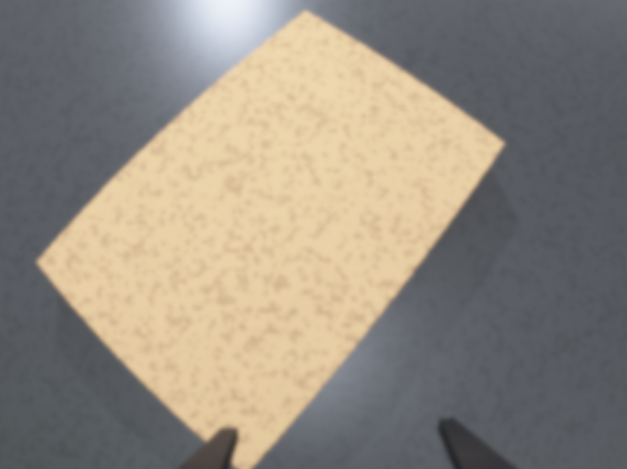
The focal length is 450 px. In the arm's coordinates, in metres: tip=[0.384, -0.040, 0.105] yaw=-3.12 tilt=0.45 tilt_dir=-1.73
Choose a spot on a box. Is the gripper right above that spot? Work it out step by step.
Box: pixel (268, 230)
Spot straight below the gripper: (322, 411)
Error right in the picture ≈ -0.026 m
Error up in the picture ≈ 0.094 m
Picture right, in the arm's axes = (cos(yaw), sin(yaw)) = (cos(-3.12), sin(-3.12)) = (-1.000, -0.022)
Picture up, in the arm's axes = (-sin(yaw), cos(yaw)) = (0.022, -1.000)
Move = error right × picture right + error up × picture up = -0.026 × (-1.000, -0.022) + 0.094 × (0.022, -1.000) = (0.028, -0.093) m
Target = tip + move = (0.384, -0.040) + (0.028, -0.093) = (0.412, -0.133) m
Length of the move = √(0.028² + (-0.093)²) = 0.097 m
Lined up (within 0.02 m)? 0.097 ≥ 0.02, so no
